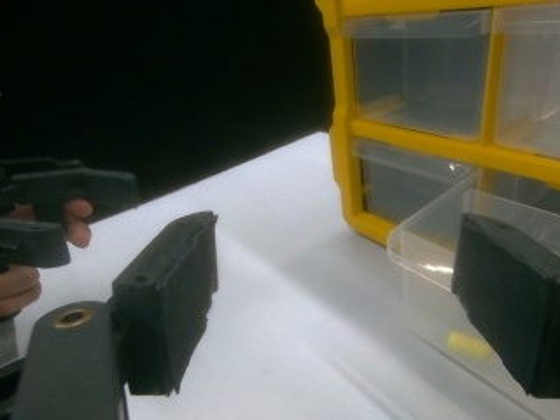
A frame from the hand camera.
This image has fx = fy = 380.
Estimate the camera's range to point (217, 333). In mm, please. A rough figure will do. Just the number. 304
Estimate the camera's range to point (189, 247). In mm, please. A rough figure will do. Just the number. 81
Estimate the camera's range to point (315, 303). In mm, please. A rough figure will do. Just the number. 314
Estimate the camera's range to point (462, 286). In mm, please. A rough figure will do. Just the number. 94
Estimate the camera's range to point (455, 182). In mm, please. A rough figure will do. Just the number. 260
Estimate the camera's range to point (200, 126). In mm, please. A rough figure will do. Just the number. 563
